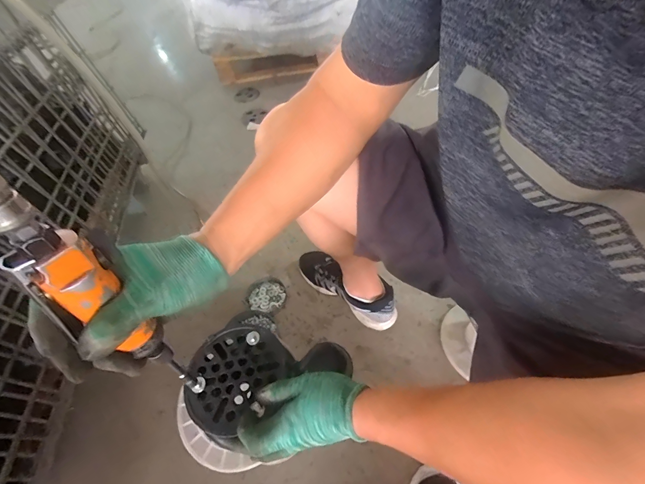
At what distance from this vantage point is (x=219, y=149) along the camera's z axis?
1220 mm

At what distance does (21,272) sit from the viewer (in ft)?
0.600

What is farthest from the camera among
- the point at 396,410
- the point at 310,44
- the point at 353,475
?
the point at 310,44

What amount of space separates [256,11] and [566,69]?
4.361 ft

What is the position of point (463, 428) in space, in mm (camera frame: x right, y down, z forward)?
(109, 144, 234)

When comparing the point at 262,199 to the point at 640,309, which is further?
the point at 262,199

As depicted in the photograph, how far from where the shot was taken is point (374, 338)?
72.0cm

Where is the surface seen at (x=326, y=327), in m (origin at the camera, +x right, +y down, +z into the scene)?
(0.009, 0.212, 0.752)

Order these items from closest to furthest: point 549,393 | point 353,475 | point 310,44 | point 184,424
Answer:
point 549,393, point 184,424, point 353,475, point 310,44

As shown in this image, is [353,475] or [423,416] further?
[353,475]

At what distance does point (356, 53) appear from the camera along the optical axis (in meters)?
0.289

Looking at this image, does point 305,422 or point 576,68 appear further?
point 305,422

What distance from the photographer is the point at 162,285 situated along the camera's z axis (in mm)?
239

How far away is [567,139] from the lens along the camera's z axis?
18.6cm

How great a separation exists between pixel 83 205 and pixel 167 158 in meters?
0.500

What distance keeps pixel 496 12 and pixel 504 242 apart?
0.570ft

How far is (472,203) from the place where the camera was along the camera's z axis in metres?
0.289

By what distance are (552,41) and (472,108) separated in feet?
0.251

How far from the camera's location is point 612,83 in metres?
0.168

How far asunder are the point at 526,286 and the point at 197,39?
1691 millimetres

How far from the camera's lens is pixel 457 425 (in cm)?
23.9

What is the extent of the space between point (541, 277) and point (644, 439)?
0.104 meters

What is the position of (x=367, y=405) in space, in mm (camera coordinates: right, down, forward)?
(47, 174, 323)
